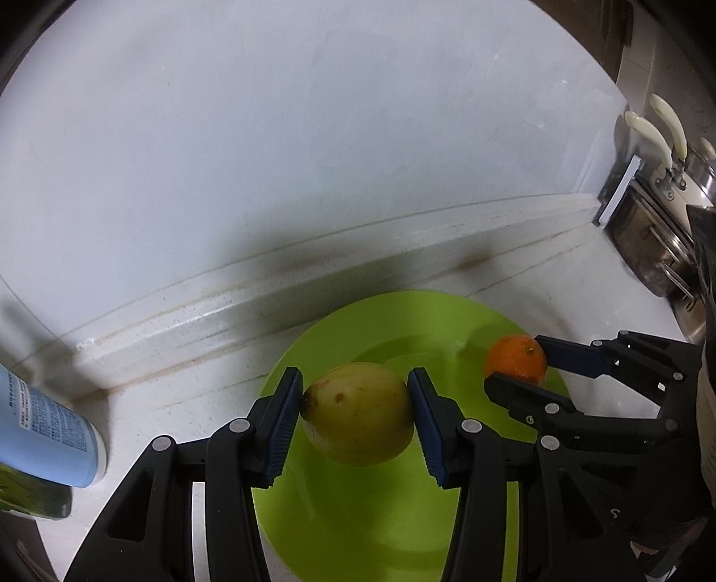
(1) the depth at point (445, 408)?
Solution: 8.5 cm.
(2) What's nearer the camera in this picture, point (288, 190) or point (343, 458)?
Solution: Point (343, 458).
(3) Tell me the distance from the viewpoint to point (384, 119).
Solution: 12.0 cm.
